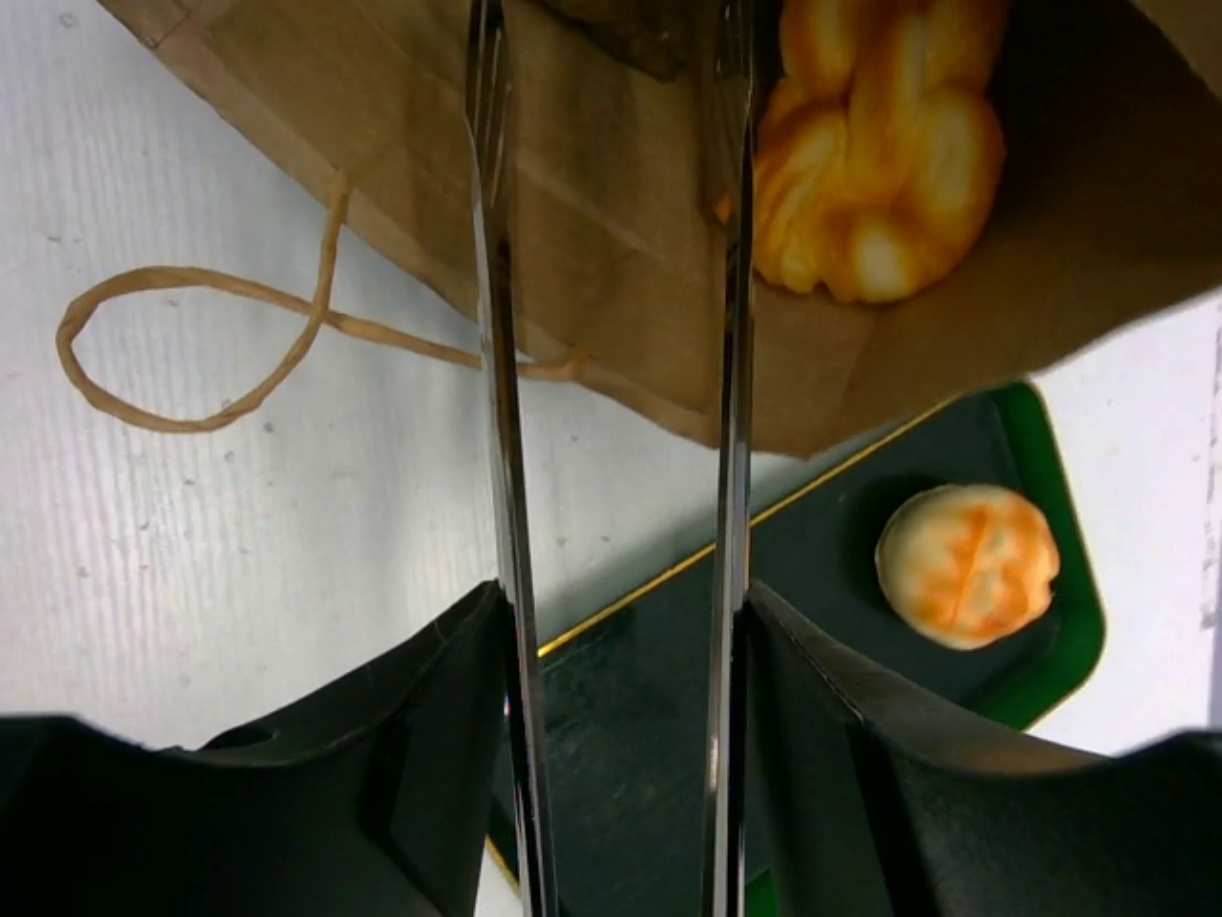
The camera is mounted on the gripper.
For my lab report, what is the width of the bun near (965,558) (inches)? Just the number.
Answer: 3.0
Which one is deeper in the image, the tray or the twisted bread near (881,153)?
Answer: tray
